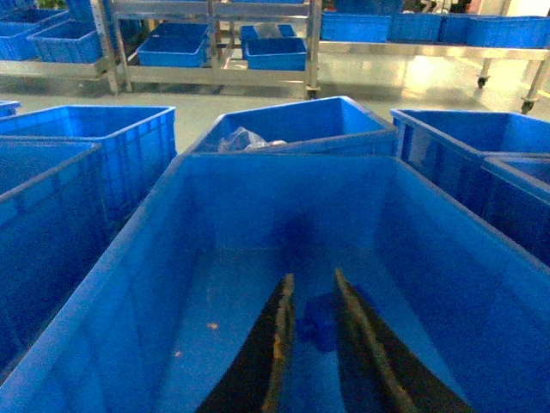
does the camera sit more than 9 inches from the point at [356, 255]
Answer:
yes
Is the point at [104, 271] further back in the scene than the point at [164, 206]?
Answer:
no
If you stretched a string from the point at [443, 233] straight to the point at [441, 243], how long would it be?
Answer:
0.5 inches
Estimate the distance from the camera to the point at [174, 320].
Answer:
15.4 inches
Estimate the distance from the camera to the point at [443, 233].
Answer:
14.5 inches
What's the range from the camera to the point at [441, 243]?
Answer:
14.7 inches
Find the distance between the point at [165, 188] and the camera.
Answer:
15.3 inches
